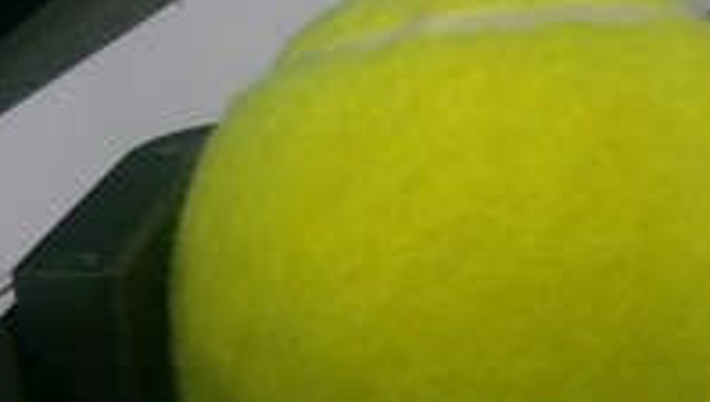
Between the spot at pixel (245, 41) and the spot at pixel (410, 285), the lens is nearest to the spot at pixel (410, 285).
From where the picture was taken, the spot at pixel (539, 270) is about 6.2 cm away.
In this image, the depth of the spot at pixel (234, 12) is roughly 29.3 cm.
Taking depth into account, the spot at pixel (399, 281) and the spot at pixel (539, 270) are 1.1 cm apart.
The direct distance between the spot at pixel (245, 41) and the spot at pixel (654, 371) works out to 24.3 cm.
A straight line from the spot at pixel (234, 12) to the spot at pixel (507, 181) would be 24.7 cm long.
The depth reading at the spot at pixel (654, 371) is 6.2 cm.
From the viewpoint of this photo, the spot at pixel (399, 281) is 6.3 cm away.
